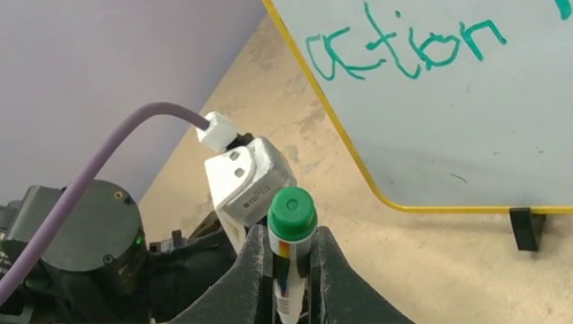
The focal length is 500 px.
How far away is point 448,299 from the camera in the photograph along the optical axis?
35.2 centimetres

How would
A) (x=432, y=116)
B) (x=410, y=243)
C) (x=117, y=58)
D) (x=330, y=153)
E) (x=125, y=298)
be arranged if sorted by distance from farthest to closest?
(x=117, y=58), (x=330, y=153), (x=410, y=243), (x=432, y=116), (x=125, y=298)

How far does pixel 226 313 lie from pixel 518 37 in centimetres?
23.2

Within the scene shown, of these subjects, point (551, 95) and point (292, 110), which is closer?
point (551, 95)

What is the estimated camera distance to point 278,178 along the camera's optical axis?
29.4 cm

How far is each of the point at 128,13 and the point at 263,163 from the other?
1.808ft

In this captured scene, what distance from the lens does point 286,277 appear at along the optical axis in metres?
0.135

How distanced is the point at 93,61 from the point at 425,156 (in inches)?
21.99

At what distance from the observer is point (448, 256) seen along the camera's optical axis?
37.0 cm

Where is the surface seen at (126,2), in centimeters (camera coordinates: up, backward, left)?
(23.2, -74.3, 23.3)

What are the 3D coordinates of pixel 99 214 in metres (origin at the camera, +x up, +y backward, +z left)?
(-0.028, -0.269, 0.101)

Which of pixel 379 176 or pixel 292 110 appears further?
pixel 292 110

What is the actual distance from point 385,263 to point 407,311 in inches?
1.89

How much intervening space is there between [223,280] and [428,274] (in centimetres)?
30.1

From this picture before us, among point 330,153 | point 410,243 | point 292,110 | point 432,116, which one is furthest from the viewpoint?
point 292,110

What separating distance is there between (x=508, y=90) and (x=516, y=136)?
0.032m

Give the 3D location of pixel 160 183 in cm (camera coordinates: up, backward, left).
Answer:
(-3.4, -77.4, 19.5)

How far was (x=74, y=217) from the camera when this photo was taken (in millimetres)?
268

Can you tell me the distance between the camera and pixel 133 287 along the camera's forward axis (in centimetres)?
28.8

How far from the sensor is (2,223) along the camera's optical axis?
32.3cm

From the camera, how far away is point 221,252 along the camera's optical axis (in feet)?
1.090

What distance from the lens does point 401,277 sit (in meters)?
0.388

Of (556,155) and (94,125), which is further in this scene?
(94,125)
